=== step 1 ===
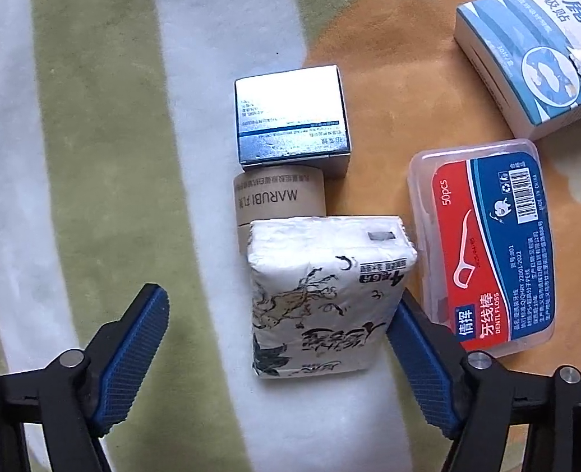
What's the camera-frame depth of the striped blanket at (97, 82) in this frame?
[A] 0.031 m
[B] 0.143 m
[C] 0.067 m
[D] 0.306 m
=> B
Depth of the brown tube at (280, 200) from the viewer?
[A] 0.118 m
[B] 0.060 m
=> A
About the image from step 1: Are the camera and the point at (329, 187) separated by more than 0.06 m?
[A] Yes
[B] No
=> A
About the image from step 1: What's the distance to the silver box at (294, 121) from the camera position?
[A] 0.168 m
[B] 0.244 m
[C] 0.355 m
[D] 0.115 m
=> D
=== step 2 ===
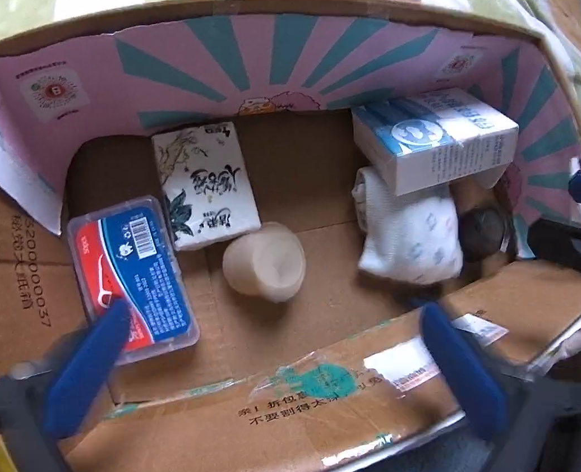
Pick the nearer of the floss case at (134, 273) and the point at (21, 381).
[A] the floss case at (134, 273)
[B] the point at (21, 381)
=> B
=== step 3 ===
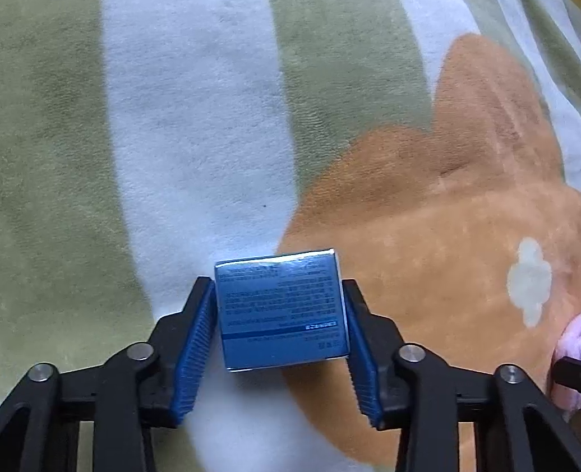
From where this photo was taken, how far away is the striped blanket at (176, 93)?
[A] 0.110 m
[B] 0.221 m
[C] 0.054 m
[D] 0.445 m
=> A
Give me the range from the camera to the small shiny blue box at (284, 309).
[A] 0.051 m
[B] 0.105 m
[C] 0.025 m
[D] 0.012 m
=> B
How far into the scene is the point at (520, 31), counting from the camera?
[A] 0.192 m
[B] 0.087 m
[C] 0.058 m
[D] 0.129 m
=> A
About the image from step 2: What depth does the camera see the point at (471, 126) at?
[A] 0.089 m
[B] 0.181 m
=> B
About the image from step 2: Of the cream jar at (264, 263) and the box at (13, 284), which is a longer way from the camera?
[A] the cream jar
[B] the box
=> A
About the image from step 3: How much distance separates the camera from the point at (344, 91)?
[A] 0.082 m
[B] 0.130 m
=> B
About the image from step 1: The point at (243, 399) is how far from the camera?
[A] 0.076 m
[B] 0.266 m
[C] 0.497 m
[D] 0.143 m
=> D
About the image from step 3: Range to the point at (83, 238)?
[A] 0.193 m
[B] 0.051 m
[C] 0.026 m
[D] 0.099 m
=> D
